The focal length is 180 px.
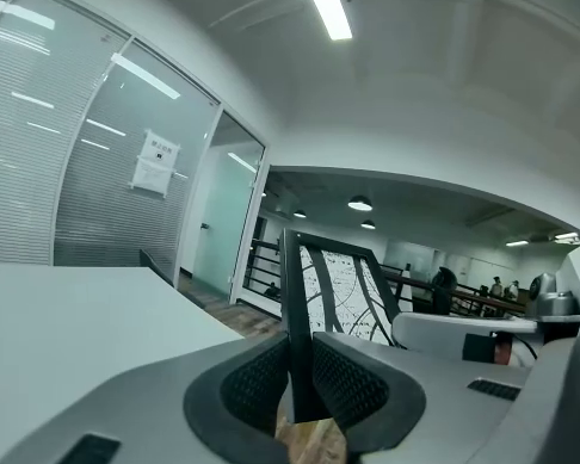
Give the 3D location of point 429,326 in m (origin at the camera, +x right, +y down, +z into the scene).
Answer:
(0.087, 0.058, 0.086)

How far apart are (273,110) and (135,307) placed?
3.056 meters

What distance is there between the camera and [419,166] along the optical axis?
197.8 cm

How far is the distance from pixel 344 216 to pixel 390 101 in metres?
3.496

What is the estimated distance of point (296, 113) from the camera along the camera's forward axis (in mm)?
2826

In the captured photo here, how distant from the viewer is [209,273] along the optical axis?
2.843m

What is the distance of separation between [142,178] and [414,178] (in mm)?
2983

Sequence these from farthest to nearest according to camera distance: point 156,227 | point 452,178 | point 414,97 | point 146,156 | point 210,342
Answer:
1. point 414,97
2. point 452,178
3. point 156,227
4. point 146,156
5. point 210,342

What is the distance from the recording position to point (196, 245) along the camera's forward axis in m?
3.031

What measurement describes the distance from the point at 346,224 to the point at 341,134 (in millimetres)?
3242

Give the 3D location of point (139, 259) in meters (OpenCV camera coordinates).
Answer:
(-1.374, 0.222, 1.369)

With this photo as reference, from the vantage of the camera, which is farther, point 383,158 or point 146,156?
point 383,158

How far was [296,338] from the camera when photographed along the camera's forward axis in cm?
10.5

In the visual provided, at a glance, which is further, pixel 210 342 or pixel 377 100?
pixel 377 100

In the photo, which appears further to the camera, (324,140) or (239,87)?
(324,140)

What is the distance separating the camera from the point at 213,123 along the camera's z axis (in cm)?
180.5

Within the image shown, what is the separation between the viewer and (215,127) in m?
1.840

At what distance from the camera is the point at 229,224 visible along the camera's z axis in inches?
108.57

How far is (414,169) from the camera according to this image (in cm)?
200.1

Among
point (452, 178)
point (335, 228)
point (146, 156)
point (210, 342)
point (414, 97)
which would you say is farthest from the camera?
point (335, 228)

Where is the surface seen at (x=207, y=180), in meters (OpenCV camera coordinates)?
(-1.420, -0.895, 2.942)

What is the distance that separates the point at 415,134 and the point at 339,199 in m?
3.384

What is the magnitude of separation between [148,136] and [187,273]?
2602mm
